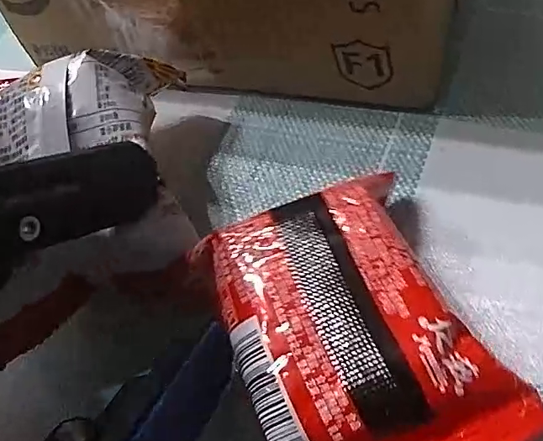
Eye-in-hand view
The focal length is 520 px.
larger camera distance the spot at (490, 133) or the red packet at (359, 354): the spot at (490, 133)
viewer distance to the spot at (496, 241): 12.7 centimeters
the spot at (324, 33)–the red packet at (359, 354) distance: 8.9 centimeters
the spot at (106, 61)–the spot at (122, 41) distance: 4.5 centimeters
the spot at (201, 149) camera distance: 17.9 centimeters
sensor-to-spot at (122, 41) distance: 18.3 centimeters
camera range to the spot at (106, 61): 14.3 centimeters
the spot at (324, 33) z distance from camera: 13.9 centimeters
